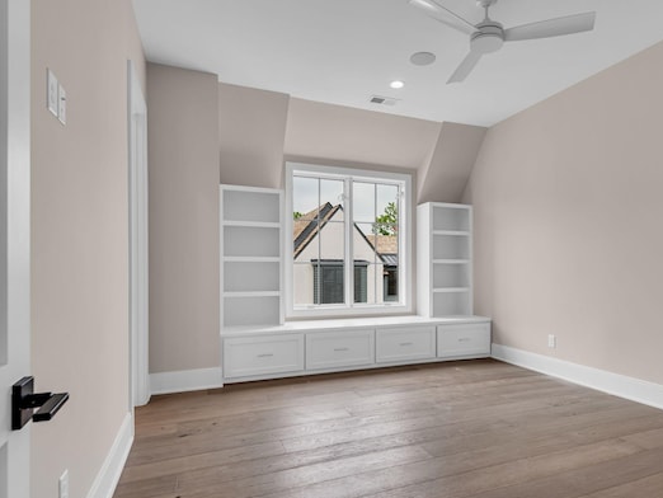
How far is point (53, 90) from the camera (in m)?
1.34
